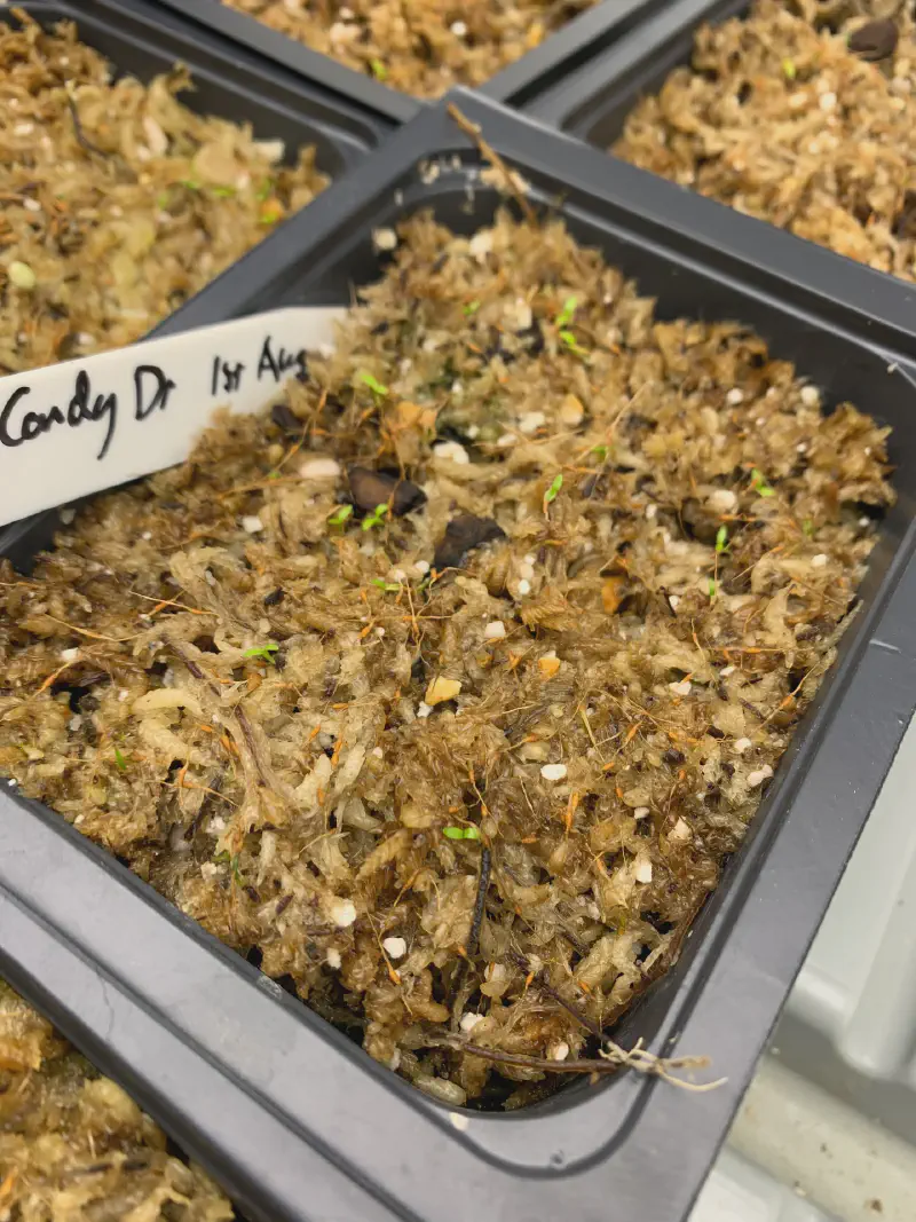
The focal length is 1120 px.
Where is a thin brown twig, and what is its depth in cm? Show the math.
Location: (600, 1062)
Endpoints: (449, 1045), (727, 1079)
Size in the image = √((727 − 449)² + (1079 − 1045)²) = 280 px
Actual size ≈ 2.5 cm
Depth = focal length × actual size / size in the image = 1120 × 2.5 / 280 = 10.0 cm
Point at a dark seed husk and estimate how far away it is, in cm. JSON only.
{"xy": [384, 491], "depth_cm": 13.9}
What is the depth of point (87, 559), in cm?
13.2
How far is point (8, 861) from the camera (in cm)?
10.5
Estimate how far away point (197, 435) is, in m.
0.142
